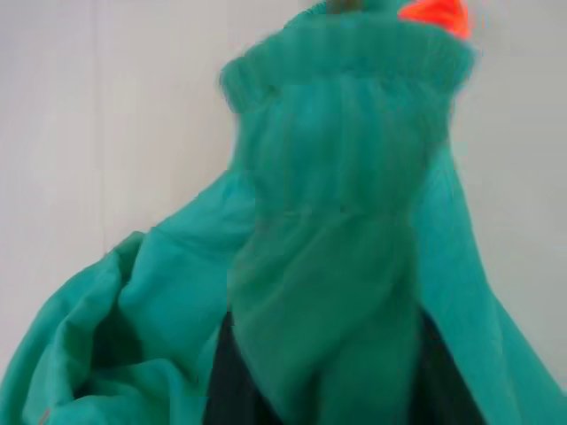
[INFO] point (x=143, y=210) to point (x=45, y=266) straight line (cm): 9.2
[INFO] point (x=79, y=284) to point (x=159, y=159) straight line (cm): 12.9
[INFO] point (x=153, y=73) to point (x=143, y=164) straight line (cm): 8.6
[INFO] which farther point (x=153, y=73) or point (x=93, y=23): point (x=93, y=23)
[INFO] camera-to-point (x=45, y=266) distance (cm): 26.6
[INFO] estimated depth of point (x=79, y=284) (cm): 16.1
